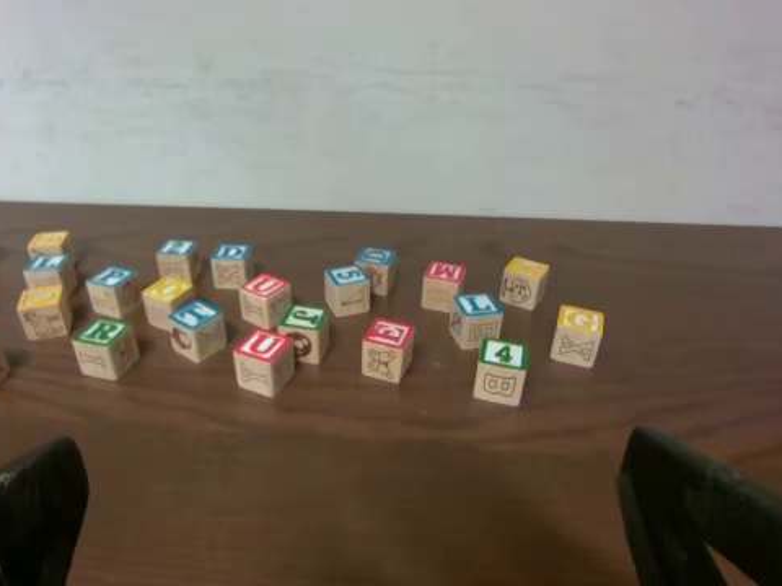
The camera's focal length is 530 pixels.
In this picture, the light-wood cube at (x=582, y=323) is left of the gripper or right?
right
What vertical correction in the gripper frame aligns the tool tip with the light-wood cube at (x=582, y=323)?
105 mm down
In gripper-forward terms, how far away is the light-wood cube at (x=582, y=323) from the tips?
261 mm
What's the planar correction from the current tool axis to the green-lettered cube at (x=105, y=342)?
163 mm left, then 109 mm down
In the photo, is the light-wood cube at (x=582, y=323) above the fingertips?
yes
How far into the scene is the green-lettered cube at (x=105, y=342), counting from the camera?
357 mm
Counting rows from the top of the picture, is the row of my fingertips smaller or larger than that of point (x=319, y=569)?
smaller
